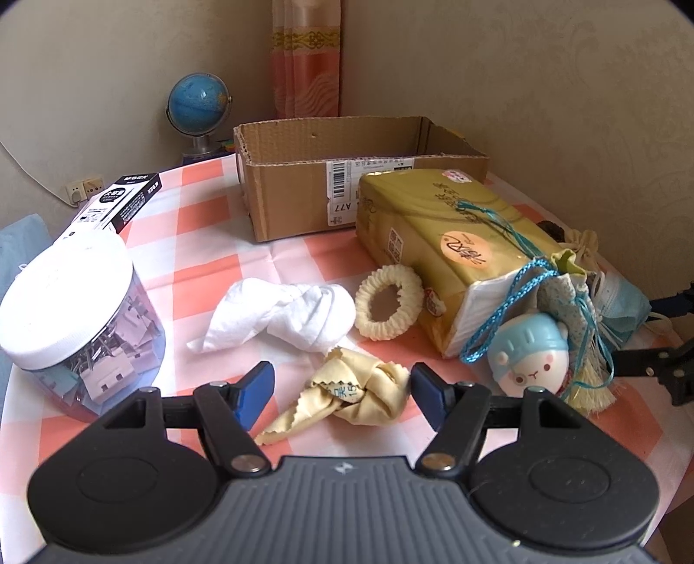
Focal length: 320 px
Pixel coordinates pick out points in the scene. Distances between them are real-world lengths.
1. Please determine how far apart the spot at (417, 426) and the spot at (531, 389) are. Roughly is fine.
8 cm.
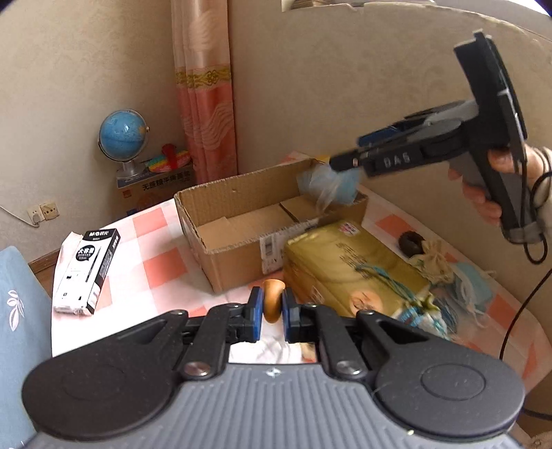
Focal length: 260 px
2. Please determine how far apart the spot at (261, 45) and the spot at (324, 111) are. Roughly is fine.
30 cm.
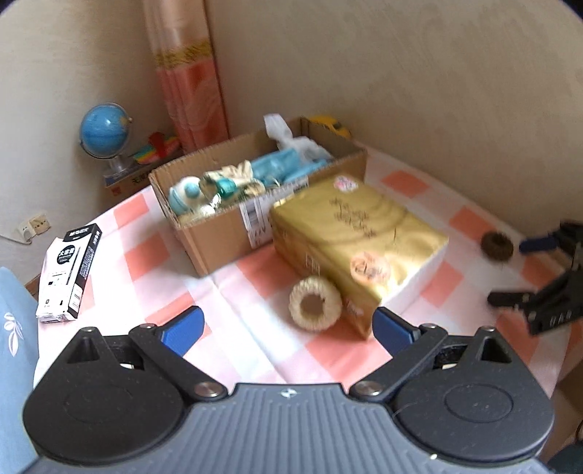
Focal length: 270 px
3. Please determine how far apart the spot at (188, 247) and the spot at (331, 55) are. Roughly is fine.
40 cm.
